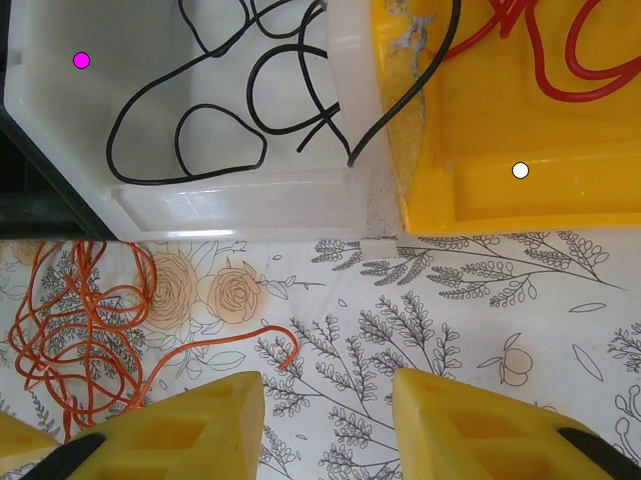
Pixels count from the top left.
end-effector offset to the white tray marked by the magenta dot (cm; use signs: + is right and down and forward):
(-8.8, -7.1, 8.6)
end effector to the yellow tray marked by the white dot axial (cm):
3.2
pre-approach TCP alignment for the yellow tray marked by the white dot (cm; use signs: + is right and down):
(5.2, -4.5)
